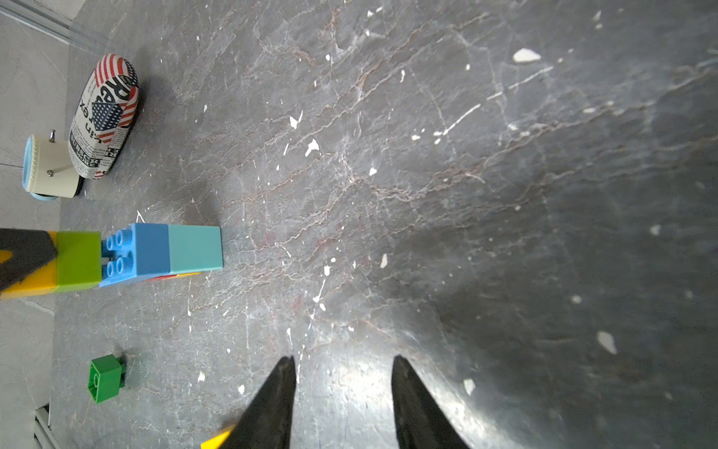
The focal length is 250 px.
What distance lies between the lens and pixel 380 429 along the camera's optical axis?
12.7cm

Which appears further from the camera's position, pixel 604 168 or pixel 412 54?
pixel 412 54

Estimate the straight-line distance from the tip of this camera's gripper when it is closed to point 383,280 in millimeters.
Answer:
46

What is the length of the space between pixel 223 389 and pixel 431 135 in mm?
220

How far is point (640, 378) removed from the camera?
8.3 cm

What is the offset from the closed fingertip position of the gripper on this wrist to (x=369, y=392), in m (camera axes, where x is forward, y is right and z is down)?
(0.036, 0.012, 0.031)

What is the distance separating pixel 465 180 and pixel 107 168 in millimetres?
421

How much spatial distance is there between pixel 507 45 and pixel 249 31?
0.183 meters

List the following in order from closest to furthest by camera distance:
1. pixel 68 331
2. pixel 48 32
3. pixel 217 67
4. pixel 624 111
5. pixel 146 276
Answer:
pixel 624 111, pixel 146 276, pixel 217 67, pixel 68 331, pixel 48 32

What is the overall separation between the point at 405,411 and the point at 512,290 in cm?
6.5

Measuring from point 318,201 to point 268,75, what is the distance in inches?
3.99

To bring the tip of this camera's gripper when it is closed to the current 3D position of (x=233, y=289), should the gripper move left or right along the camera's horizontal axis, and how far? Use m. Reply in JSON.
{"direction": "left", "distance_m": 0.086}

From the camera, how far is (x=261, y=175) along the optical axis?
18.2 centimetres

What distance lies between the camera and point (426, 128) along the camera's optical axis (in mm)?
122

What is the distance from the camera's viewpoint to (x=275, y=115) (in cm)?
17.7

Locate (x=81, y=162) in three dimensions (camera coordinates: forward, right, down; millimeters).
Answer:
(309, -325, -72)

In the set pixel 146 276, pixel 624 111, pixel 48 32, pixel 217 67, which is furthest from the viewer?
pixel 48 32

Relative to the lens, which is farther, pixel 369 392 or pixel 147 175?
pixel 147 175

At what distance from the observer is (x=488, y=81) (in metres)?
0.109

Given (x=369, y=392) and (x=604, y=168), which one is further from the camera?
(x=369, y=392)

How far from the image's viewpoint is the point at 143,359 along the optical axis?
263mm

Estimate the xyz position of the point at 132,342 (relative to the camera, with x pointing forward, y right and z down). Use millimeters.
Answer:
(278, -236, 122)

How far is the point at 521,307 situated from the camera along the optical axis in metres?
0.100

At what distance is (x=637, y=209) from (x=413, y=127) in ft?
0.286

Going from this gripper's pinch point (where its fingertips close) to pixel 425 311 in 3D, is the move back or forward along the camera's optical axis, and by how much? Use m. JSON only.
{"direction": "forward", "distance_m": 0.023}

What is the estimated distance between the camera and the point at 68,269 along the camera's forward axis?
0.146 meters

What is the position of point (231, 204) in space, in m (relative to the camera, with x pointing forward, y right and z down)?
(0.198, -0.090, -0.015)
